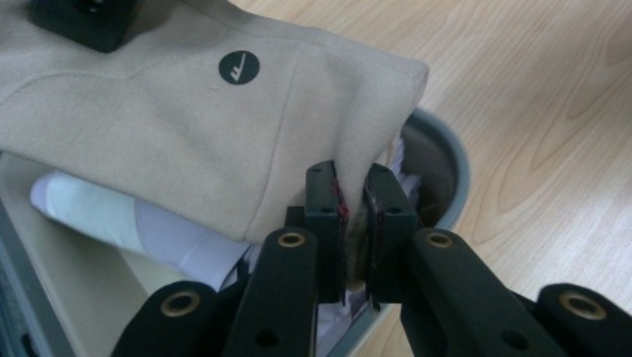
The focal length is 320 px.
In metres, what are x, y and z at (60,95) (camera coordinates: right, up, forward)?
(-0.081, 0.026, 0.101)

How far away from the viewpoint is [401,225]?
7.6 centimetres

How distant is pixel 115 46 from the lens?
0.12 m

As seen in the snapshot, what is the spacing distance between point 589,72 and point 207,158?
28.2 cm

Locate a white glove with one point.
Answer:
(112,216)

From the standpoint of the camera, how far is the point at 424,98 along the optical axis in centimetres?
26.1

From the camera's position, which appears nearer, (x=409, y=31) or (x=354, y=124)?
(x=354, y=124)

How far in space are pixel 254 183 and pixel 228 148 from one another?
0.054 ft

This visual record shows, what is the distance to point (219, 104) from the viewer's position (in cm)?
11.9

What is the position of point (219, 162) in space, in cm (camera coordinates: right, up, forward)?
(-3.2, 0.5, 10.9)

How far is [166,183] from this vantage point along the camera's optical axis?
103 mm

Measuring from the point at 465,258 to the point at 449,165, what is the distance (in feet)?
0.27

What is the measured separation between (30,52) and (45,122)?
2.7 centimetres

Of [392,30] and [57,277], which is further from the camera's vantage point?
[392,30]

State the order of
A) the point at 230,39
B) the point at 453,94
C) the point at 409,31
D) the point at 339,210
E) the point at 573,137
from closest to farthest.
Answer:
the point at 339,210 < the point at 230,39 < the point at 573,137 < the point at 453,94 < the point at 409,31

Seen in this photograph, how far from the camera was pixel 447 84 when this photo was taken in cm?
26.2

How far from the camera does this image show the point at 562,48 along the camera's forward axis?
9.96 inches

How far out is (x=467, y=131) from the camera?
0.785 ft
